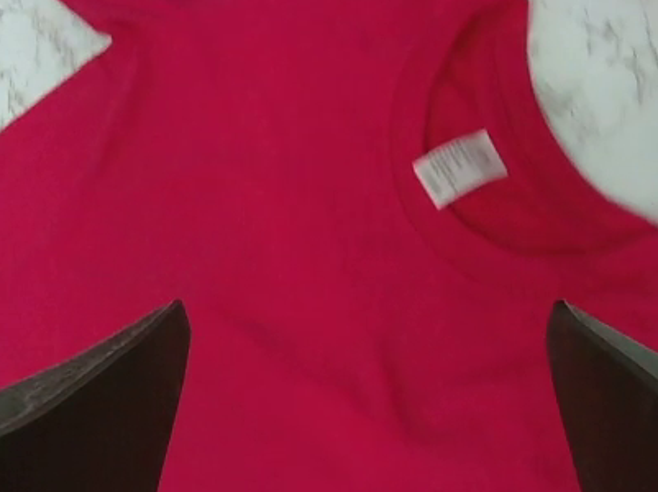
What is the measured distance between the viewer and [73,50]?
1.492ft

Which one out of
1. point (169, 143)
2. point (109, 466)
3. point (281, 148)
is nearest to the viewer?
point (109, 466)

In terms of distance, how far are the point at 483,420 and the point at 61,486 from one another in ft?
0.788

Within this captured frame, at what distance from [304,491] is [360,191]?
159mm

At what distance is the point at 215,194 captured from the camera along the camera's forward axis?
38.1cm

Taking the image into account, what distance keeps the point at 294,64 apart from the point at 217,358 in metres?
0.173

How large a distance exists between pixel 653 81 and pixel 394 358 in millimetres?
183

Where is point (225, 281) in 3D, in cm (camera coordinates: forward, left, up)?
(37.0, 5.8, -2.0)

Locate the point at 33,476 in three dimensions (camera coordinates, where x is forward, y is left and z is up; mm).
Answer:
(87, 38, -30)

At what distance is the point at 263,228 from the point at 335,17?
0.127m

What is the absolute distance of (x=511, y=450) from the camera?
294 mm

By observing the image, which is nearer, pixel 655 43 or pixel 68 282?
pixel 655 43

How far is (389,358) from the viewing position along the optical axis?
1.065ft

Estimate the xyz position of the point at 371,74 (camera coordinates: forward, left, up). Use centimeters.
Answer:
(34.8, -2.4, 9.4)

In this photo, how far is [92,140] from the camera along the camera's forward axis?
430 millimetres

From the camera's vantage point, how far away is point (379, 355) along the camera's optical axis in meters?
0.327

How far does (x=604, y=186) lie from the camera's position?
0.962 ft

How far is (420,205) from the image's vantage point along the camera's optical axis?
1.076 feet

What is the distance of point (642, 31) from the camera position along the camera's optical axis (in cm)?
29.4

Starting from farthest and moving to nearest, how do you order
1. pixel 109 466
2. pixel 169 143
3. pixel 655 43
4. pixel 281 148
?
pixel 169 143 → pixel 281 148 → pixel 655 43 → pixel 109 466

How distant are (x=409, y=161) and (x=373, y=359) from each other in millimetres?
104

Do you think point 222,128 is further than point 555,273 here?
Yes

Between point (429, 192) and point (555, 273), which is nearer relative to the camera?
point (555, 273)
